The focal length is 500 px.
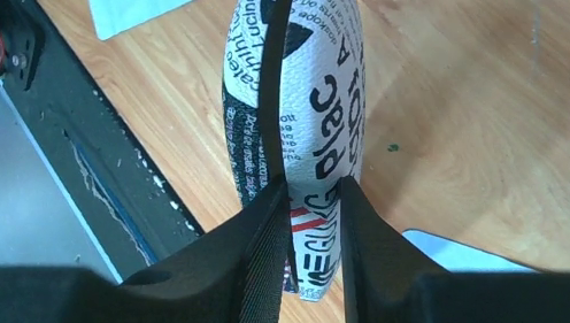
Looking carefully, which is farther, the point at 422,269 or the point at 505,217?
the point at 505,217

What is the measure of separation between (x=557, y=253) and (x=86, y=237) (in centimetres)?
40.7

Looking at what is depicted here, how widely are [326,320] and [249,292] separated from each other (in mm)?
220

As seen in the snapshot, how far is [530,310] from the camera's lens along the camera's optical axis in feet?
0.103

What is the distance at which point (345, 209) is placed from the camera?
0.114 m

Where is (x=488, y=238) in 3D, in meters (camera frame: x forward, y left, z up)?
(0.210, -0.089, -0.033)

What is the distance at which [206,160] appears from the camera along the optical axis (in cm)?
33.2

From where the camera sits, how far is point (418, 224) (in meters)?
0.232

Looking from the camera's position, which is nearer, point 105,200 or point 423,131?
point 423,131

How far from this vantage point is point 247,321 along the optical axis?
0.272 ft

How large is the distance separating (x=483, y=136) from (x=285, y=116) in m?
0.109

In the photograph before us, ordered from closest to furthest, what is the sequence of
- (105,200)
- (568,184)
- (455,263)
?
(568,184), (455,263), (105,200)

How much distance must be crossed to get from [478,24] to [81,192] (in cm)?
38.4

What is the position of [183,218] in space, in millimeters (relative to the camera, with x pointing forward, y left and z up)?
(367, 72, -40)

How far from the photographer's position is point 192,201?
1.160ft

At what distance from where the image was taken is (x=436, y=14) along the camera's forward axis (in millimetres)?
201

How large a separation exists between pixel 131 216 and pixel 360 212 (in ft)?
1.118

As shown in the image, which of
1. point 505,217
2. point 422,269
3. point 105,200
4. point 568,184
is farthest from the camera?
point 105,200

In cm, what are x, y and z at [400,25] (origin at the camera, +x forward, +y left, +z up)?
(21.3, -5.2, 6.1)

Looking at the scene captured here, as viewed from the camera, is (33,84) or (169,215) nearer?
(169,215)

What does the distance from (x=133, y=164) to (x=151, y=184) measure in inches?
0.97

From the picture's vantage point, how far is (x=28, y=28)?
44.6 centimetres

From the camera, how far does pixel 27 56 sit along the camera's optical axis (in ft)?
1.517
